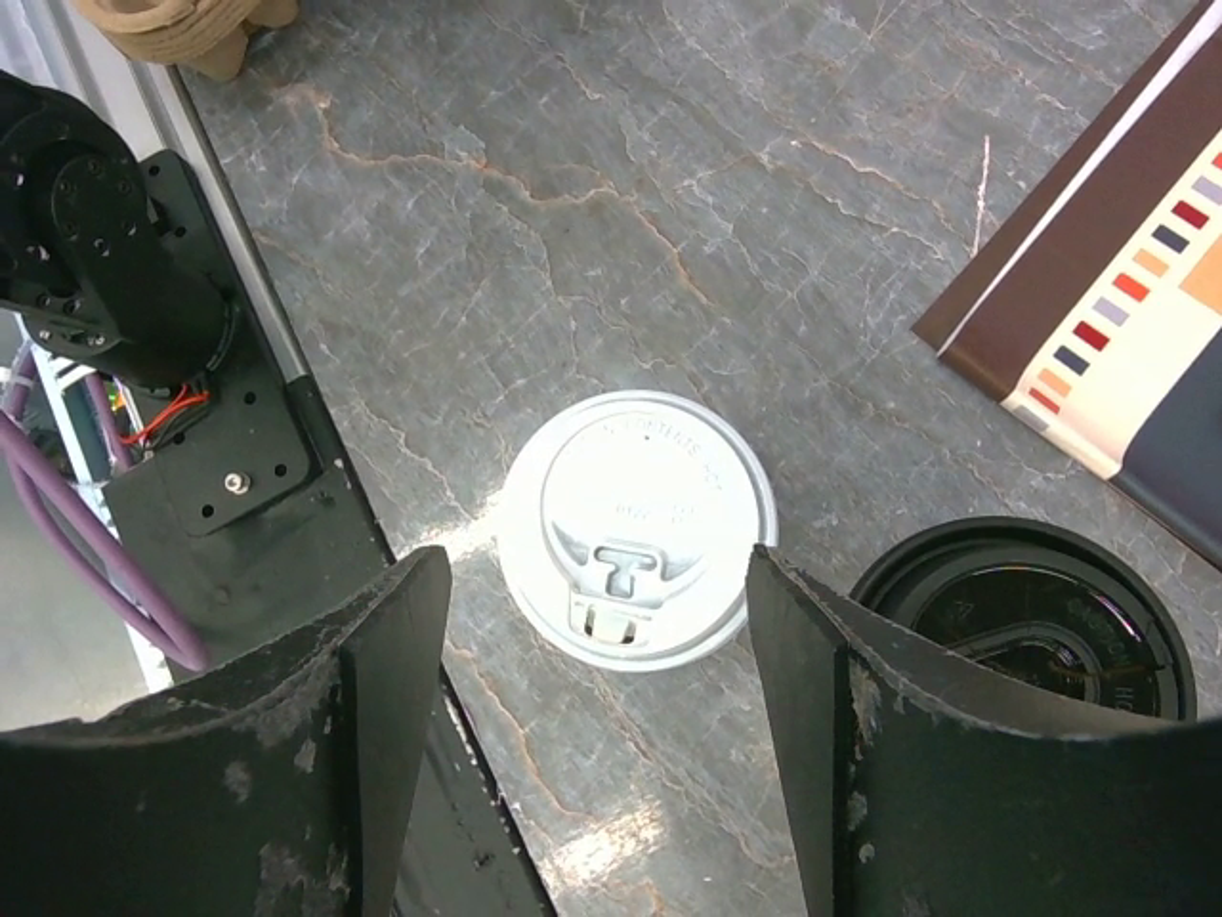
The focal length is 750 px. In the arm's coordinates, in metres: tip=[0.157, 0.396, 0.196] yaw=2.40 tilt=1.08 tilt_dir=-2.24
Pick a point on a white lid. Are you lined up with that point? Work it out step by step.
White lid: at (638, 505)
Spot straight below the gripper: (634, 582)
Gap right in the picture ≈ 0.002 m
Gap up in the picture ≈ 0.023 m
Picture right, in the arm's axes = (cos(yaw), sin(yaw)) = (cos(2.40), sin(2.40)) = (-0.737, 0.675)
Picture up, in the arm's axes = (-sin(yaw), cos(yaw)) = (-0.675, -0.737)
Move = gap right × picture right + gap up × picture up = 0.002 × (-0.737, 0.675) + 0.023 × (-0.675, -0.737) = (-0.017, -0.016) m
Goal = tip + move = (0.157, 0.396) + (-0.017, -0.016) = (0.140, 0.380) m
Length of the move = √((-0.017)² + (-0.016)²) = 0.023 m
Lined up (within 0.02 m)? 0.023 ≥ 0.02, so no
